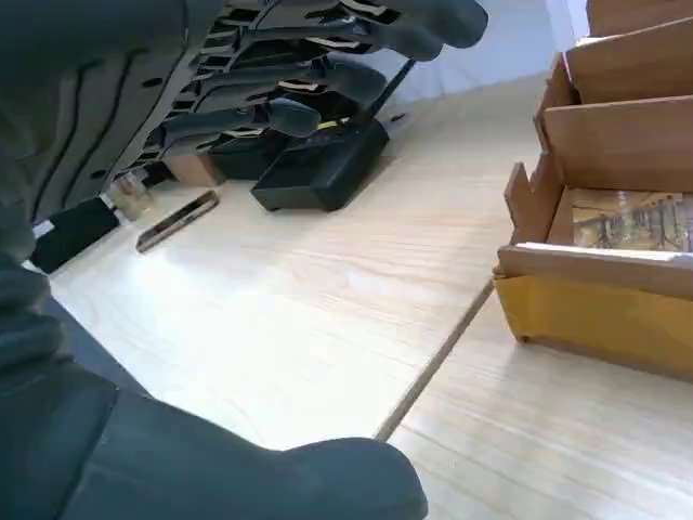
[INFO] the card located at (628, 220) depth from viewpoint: 9.5 in
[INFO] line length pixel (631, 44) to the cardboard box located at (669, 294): 5.4 in
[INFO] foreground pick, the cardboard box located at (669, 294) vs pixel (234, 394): The cardboard box located at (669, 294)
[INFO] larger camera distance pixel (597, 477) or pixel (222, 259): Pixel (222, 259)
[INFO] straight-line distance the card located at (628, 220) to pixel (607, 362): 3.0 in
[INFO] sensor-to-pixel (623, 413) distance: 8.3 in
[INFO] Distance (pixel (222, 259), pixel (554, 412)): 19.0 in
